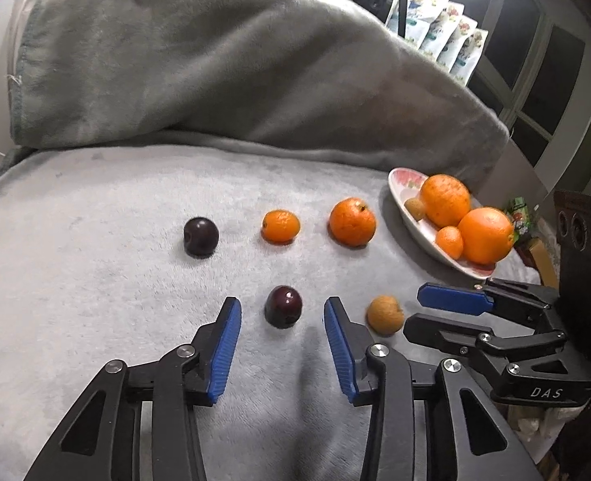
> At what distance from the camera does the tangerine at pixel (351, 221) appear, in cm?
approximately 19.5 cm
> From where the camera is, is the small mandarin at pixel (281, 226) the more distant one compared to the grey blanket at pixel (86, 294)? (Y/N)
Y
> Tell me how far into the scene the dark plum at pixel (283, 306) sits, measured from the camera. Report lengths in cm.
approximately 13.4 cm
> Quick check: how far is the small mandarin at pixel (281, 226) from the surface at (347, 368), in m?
approximately 0.118 m
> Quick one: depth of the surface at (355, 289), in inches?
approximately 7.1 in
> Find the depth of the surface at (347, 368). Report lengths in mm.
approximately 76 mm
